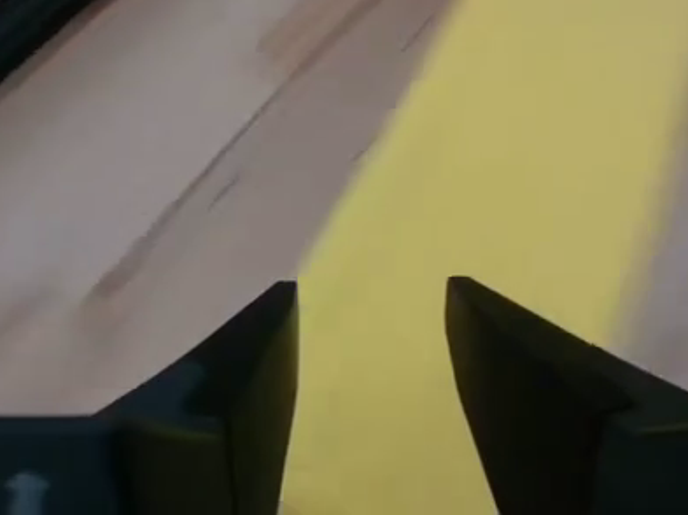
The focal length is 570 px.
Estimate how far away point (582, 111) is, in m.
0.24
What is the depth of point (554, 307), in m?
0.21
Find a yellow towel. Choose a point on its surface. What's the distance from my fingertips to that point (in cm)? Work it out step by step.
Where the fingertips would meet: at (369, 305), depth ≈ 11.0 cm
Yellow towel: at (505, 193), depth ≈ 22.4 cm
Forward = object depth - fingertip depth = 22.4 - 11.0 = 11.4 cm
Right of the fingertips ≈ 6.5 cm
Down from the fingertips ≈ -2.4 cm
Straight-line distance = sqrt(forward^2 + right^2 + down^2) = sqrt(11.4^2 + 6.5^2 + (-2.4)^2) = 13.3 cm
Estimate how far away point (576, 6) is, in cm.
25.5
